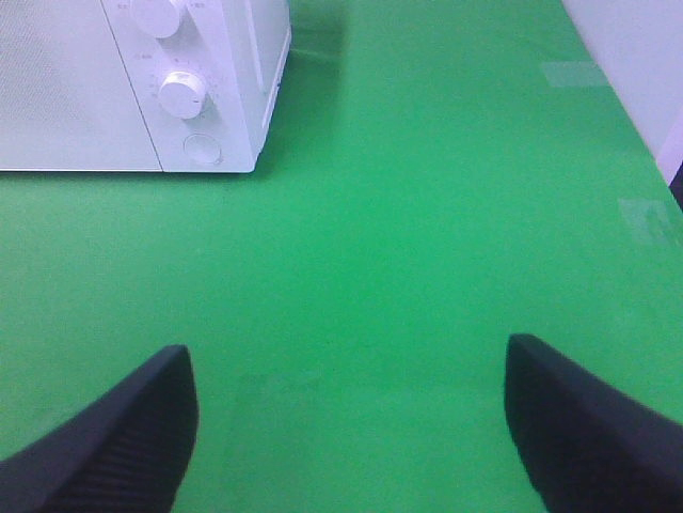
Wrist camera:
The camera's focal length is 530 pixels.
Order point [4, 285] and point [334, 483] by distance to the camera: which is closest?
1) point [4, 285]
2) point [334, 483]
2
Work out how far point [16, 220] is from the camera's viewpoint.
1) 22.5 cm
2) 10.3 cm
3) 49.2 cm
3
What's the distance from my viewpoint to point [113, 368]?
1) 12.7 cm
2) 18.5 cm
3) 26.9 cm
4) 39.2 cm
4
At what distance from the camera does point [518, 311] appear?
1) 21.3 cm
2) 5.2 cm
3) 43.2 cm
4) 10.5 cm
3
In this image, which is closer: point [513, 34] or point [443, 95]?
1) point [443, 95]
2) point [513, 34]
1
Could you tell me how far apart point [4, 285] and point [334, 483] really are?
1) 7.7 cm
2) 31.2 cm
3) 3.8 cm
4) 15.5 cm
2
